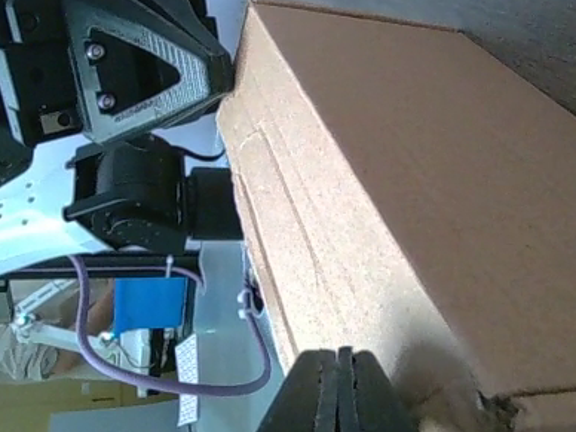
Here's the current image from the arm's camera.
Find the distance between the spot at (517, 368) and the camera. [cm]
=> 7.4
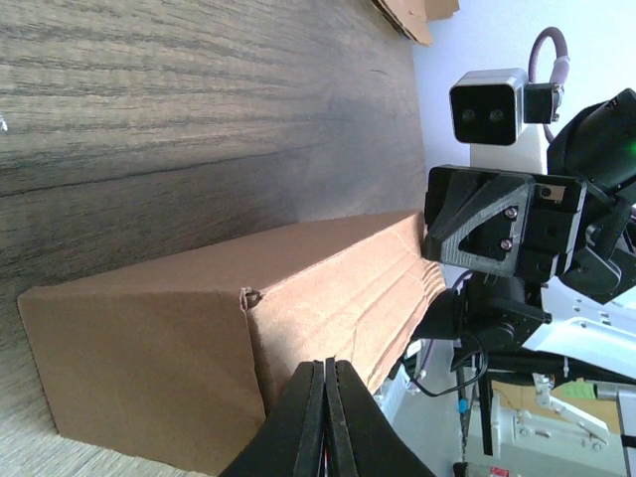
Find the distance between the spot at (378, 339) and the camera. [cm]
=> 14.6
